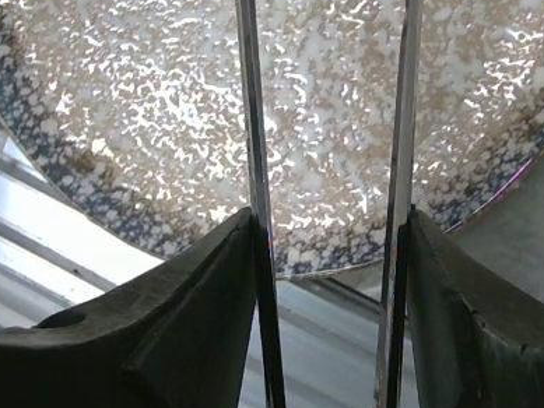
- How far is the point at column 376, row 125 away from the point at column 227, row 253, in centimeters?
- 12.3 cm
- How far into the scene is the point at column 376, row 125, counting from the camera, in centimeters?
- 21.9 cm
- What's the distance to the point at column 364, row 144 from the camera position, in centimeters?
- 22.2 cm
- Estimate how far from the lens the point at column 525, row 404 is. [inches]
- 2.1 in
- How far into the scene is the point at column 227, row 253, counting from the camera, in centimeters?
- 11.5 cm
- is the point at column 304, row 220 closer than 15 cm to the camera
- no
